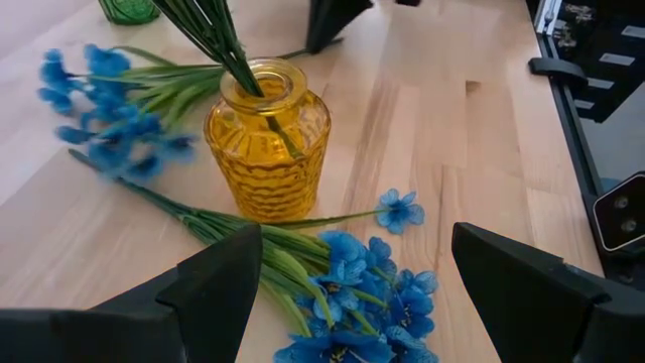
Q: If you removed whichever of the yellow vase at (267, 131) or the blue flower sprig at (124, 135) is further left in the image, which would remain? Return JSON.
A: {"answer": "the yellow vase"}
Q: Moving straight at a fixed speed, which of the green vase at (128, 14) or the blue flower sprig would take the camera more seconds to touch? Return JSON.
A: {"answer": "the green vase"}
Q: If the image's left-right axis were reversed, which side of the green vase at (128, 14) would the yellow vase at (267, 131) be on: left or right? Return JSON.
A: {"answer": "left"}
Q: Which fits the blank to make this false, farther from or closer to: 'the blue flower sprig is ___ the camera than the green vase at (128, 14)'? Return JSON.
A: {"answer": "farther from"}
